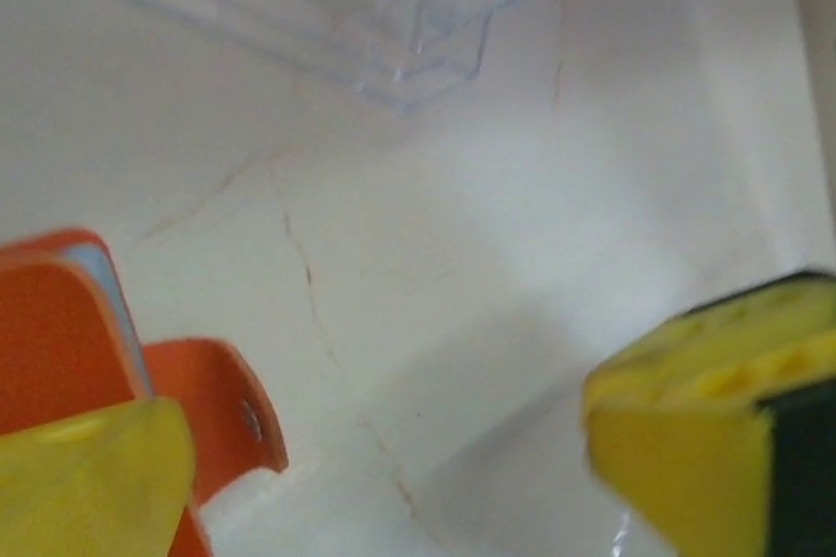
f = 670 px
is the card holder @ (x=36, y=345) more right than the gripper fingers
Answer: no
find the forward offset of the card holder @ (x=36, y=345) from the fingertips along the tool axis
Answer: 3 cm
